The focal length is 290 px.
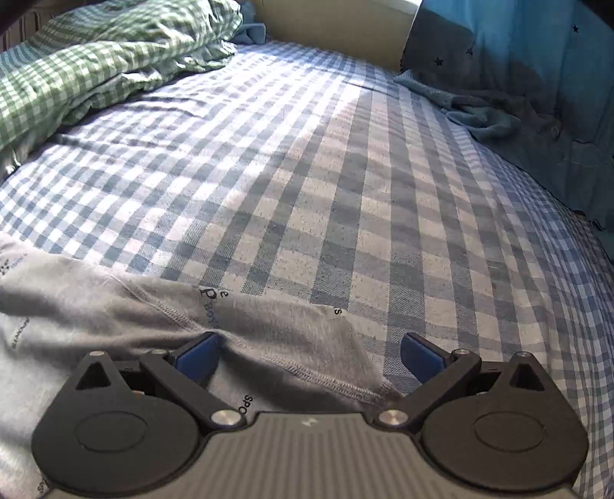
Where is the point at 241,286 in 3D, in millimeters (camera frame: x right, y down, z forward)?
(-47, 13, 192)

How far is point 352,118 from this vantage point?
404 millimetres

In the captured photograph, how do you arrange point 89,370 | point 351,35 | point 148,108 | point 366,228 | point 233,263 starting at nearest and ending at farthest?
1. point 89,370
2. point 233,263
3. point 366,228
4. point 148,108
5. point 351,35

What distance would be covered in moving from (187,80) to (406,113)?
43.4 cm

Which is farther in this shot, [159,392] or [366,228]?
[366,228]

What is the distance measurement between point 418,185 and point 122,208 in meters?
0.327

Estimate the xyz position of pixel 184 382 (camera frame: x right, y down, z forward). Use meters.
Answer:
(-0.035, 0.032, 0.069)

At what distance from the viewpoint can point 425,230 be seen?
27.4 cm

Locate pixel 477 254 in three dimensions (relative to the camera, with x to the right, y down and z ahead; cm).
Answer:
(18.5, -1.5, 27.5)

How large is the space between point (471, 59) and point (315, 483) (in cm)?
111.4

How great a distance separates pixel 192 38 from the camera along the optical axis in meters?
0.363

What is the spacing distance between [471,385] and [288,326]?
4.24 inches

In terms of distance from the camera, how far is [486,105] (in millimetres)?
590

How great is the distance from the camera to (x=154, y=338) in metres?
0.132

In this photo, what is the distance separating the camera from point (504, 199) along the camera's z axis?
386 millimetres

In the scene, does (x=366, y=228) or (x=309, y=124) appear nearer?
(x=366, y=228)

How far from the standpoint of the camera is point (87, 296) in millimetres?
131

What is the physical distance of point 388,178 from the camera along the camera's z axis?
0.316 meters

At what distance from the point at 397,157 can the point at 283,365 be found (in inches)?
12.75

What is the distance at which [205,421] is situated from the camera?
0.054 metres

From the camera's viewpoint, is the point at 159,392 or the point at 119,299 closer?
the point at 159,392

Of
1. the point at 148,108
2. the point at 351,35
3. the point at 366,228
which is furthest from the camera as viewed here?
the point at 351,35

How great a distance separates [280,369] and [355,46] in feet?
3.261
